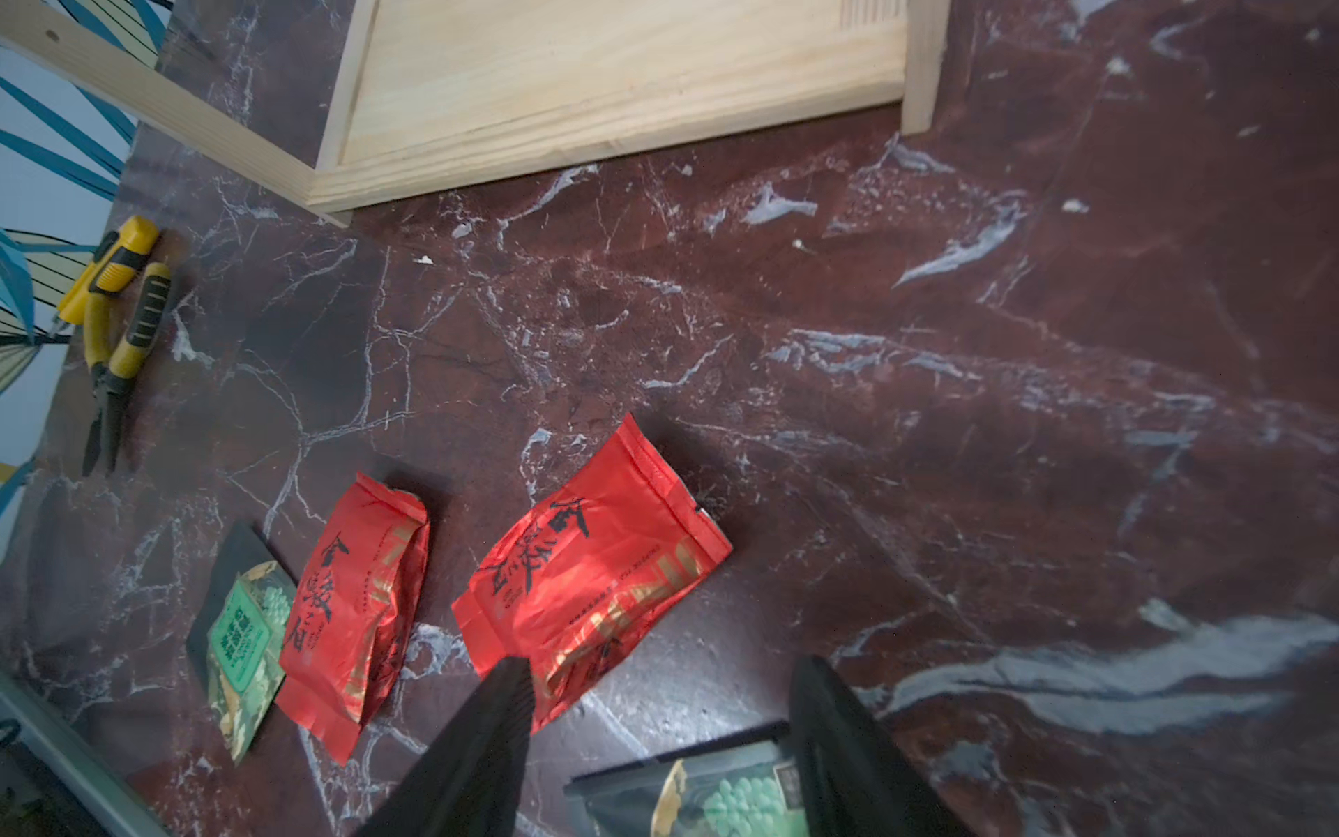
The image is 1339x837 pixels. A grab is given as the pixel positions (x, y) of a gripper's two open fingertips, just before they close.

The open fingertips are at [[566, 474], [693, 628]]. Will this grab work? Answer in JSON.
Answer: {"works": true}

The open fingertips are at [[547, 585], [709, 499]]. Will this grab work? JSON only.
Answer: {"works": false, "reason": "finger_hits_object"}

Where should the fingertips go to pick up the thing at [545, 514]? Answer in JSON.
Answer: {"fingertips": [[536, 491], [645, 680]]}

